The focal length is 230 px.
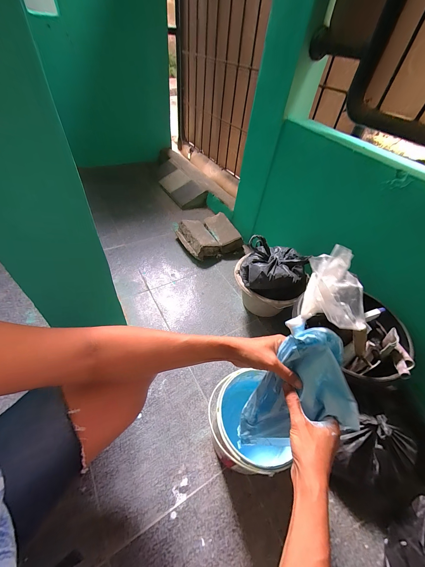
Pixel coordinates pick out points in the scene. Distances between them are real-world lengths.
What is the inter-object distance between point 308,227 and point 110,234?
0.885 meters

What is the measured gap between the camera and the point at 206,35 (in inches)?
47.62

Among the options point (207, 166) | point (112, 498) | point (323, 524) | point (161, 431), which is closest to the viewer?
point (323, 524)

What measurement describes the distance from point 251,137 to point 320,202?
37.0cm

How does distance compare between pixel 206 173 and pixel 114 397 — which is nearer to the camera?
pixel 114 397

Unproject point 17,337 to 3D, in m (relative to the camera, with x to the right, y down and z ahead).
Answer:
(-0.197, 0.055, 0.234)

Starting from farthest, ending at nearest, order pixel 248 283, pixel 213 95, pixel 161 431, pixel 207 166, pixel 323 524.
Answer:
pixel 207 166
pixel 213 95
pixel 248 283
pixel 161 431
pixel 323 524

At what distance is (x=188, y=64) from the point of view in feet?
4.218

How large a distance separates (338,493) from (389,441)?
0.177 metres

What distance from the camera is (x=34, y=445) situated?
1.063 feet

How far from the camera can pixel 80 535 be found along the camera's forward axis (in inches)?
17.96

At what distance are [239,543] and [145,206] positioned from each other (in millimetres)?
1350

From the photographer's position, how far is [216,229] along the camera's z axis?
109.6 centimetres

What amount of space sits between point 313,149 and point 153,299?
0.741 metres

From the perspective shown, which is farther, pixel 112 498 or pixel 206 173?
pixel 206 173

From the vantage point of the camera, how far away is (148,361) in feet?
1.125

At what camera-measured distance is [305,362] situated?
13.97 inches

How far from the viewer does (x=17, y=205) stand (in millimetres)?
410

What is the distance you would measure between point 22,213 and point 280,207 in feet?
2.830

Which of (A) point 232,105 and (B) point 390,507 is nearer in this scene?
(B) point 390,507

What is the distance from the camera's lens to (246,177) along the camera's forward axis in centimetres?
103.4

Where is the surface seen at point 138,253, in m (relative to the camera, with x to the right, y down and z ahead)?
(-0.335, -0.134, 1.043)

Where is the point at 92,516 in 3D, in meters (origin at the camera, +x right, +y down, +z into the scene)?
(-0.248, 0.479, 0.476)
